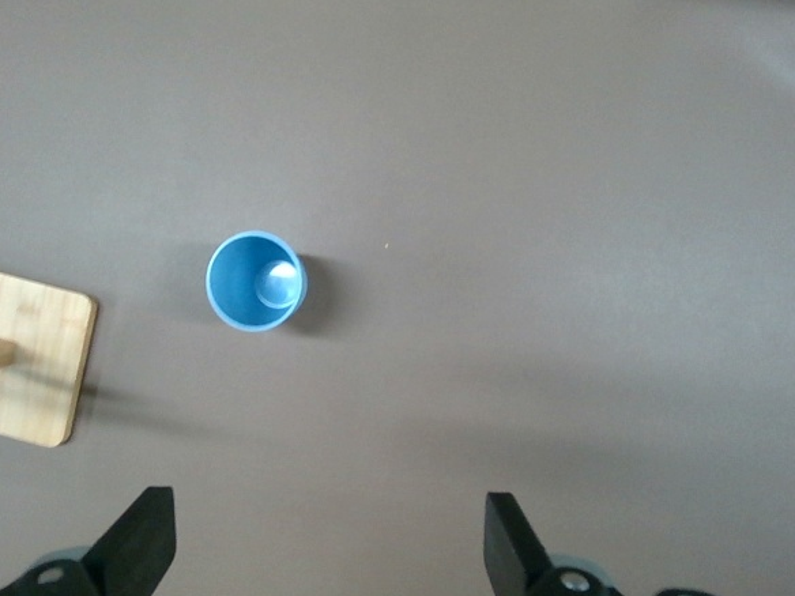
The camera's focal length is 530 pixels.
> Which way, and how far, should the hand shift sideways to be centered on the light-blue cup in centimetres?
left: 9.4 cm
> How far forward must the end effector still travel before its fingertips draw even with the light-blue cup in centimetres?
34.7 cm
